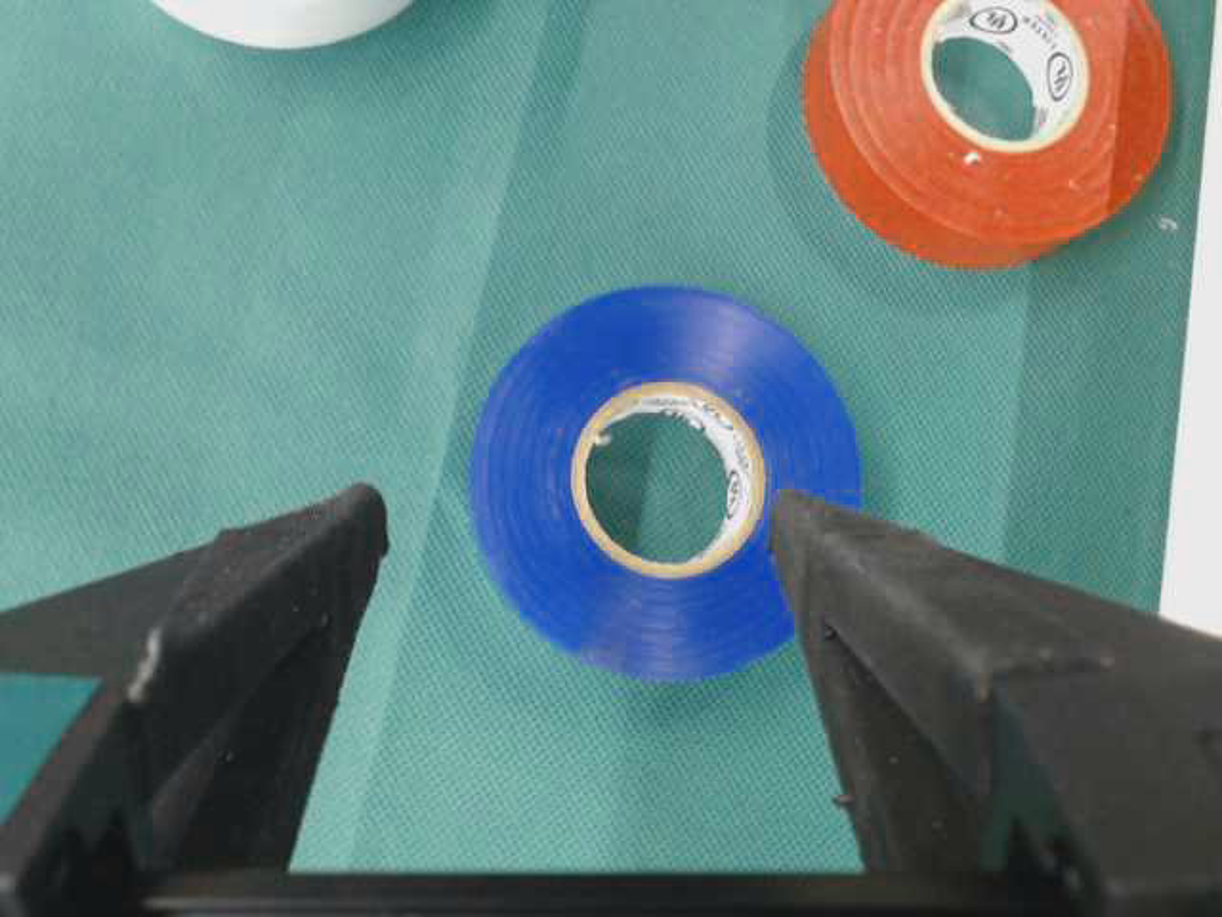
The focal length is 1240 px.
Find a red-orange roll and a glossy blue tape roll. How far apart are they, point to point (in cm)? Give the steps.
Red-orange roll: pixel (957, 195), depth ≈ 24.8 cm
Glossy blue tape roll: pixel (690, 354), depth ≈ 23.6 cm
Offset across the image ≈ 6.4 cm
Depth offset = 24.8 − 23.6 = 1.2 cm
Total distance = √(offset across the image² + depth offset²) = √(6.4² + 1.2²) = 6.5 cm
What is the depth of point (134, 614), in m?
0.102
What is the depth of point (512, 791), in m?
0.237
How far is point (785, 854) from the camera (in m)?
0.243
